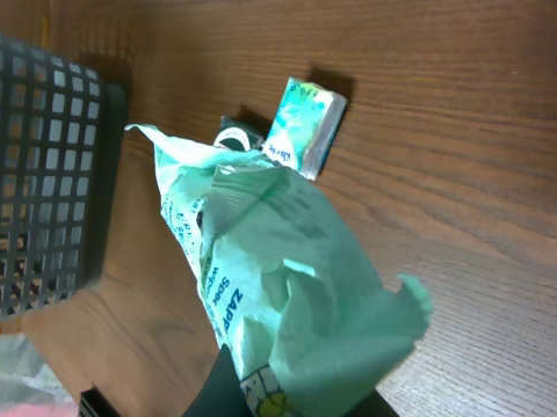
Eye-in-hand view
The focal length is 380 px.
If you measured from the camera, would the spot at pixel (461, 324) or the spot at pixel (280, 183) be closer? Reply in plain English. Of the spot at pixel (461, 324) and the spot at pixel (280, 183), nearest the camera position is the spot at pixel (280, 183).
If you measured from the camera, would the spot at pixel (478, 265) or the spot at pixel (84, 353) be closer? Reply in plain English. Of the spot at pixel (478, 265) and the spot at pixel (84, 353), nearest the camera position is the spot at pixel (478, 265).
If you measured from the camera, would the spot at pixel (455, 277) or the spot at pixel (52, 359) be closer? Reply in plain English. Of the spot at pixel (455, 277) and the spot at pixel (52, 359), nearest the camera position is the spot at pixel (455, 277).
Next, the distance between the spot at pixel (461, 324) and the spot at pixel (478, 265). Measure in inches. Reply in plain English. The real-world distance between the spot at pixel (461, 324) and the spot at pixel (478, 265) is approximately 1.7 inches.
the depth at the spot at pixel (337, 48) (inches)? Reply in plain English. Measured from the camera, the spot at pixel (337, 48) is 12.7 inches away.
Between the spot at pixel (84, 353) and the spot at pixel (337, 48), how far is it (inches)? Reply in plain English. The spot at pixel (337, 48) and the spot at pixel (84, 353) are 24.4 inches apart.
